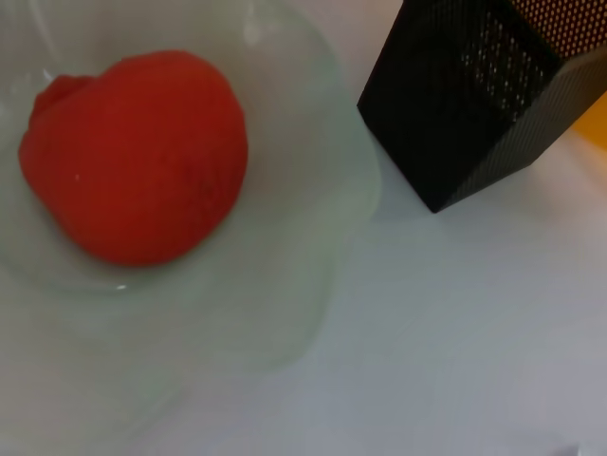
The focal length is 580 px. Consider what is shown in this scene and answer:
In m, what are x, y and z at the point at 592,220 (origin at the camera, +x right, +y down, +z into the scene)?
(0.154, -0.005, 0.305)

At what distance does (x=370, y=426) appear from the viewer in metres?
0.235

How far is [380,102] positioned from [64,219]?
0.501 ft

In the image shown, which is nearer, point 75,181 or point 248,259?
point 75,181

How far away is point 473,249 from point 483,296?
2.4cm

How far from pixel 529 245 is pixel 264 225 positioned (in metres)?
0.135

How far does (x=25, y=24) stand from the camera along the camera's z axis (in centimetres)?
27.4

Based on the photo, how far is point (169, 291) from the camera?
0.241 metres

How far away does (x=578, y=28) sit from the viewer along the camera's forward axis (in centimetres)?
19.7

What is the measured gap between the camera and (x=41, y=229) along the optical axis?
24.1cm

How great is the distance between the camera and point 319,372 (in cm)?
24.0

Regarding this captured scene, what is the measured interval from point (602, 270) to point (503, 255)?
53 millimetres

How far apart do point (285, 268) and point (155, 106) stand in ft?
0.299

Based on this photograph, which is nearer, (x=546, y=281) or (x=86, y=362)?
(x=86, y=362)

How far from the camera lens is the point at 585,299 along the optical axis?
0.283 m

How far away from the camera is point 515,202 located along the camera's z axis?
301mm

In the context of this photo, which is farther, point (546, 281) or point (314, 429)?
point (546, 281)

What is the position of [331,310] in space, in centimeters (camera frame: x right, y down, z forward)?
(1.5, 3.5, 25.3)

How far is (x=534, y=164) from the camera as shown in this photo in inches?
12.37

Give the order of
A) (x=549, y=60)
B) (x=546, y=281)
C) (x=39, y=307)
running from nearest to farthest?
(x=549, y=60) → (x=39, y=307) → (x=546, y=281)

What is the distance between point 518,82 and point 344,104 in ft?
0.359

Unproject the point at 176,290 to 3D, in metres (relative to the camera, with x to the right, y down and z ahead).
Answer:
(-0.050, 0.025, 0.242)

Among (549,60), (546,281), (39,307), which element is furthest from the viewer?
(546,281)
